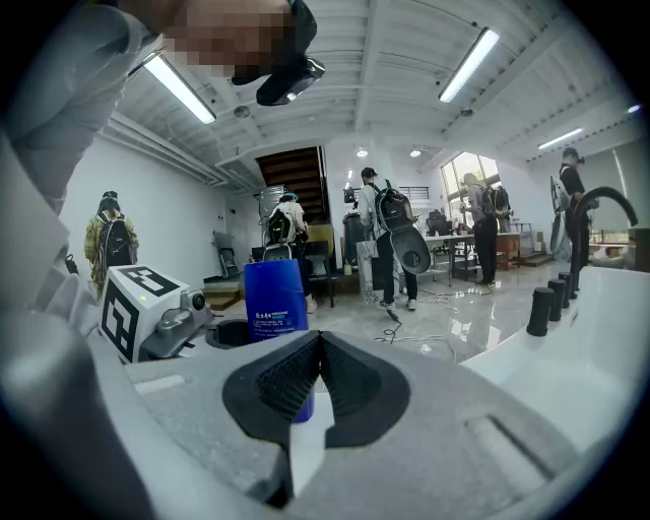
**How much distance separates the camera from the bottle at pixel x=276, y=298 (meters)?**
0.13 m

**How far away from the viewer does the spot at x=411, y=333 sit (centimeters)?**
109 cm

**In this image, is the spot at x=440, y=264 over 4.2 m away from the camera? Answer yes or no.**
no

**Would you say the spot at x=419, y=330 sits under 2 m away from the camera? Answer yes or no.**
yes

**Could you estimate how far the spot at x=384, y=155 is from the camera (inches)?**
86 in

